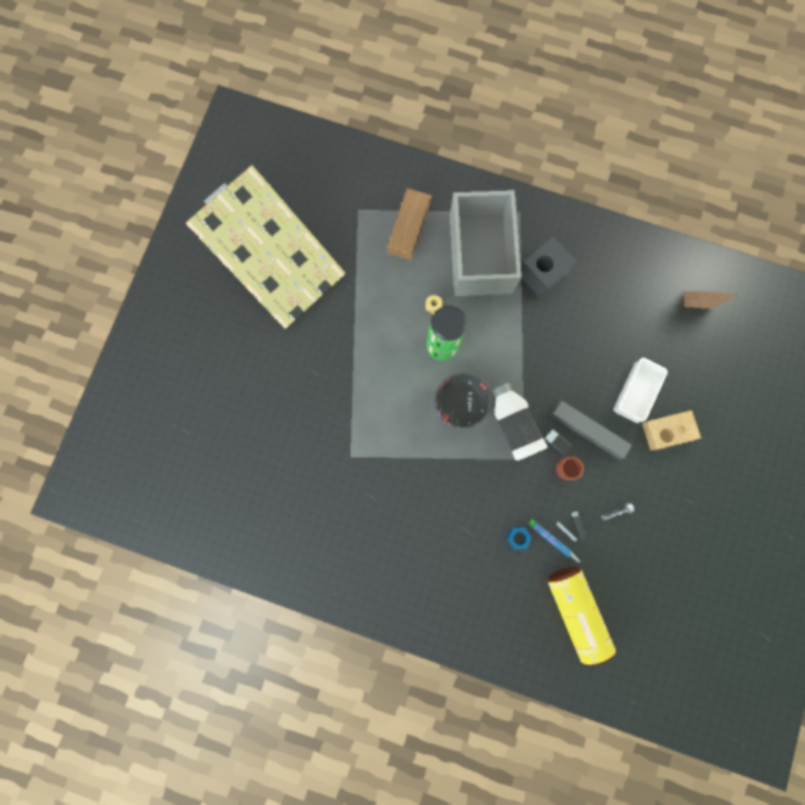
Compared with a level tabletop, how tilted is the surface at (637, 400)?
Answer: 1°
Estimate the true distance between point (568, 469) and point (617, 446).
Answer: 84 millimeters
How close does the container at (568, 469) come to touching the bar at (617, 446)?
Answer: 41 millimeters
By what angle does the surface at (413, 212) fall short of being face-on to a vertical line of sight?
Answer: 0°
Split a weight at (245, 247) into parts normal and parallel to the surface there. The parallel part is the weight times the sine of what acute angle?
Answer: 24°
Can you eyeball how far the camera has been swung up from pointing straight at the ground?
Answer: 8°
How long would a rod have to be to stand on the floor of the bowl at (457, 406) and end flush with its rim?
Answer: 26 millimeters
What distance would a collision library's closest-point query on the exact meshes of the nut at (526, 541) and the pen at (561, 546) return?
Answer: 10 millimeters
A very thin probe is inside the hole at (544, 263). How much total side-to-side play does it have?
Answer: 29 millimeters
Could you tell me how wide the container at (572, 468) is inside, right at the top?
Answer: 31 millimeters
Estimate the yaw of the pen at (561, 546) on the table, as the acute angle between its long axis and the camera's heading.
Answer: 50°
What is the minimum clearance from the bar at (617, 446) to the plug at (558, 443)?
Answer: 19 millimeters
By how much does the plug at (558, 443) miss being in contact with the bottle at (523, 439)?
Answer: 13 millimeters
